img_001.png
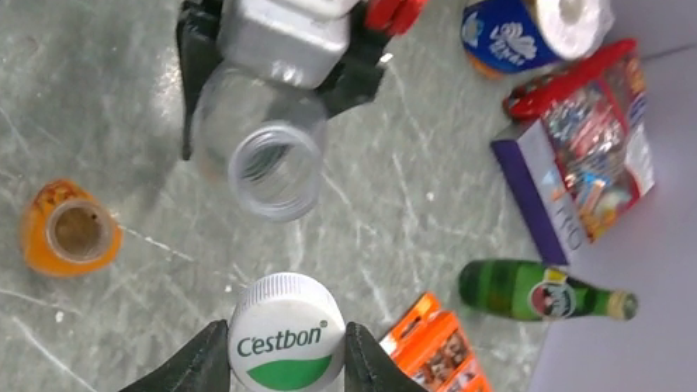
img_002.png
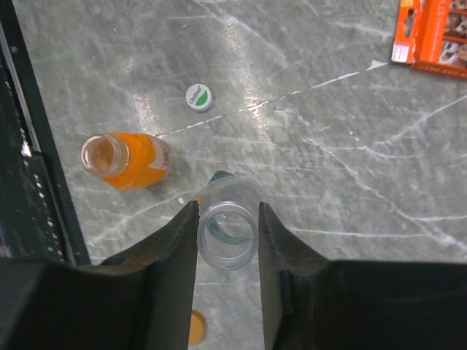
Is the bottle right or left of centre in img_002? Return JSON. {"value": "left"}
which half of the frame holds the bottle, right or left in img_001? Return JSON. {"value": "right"}
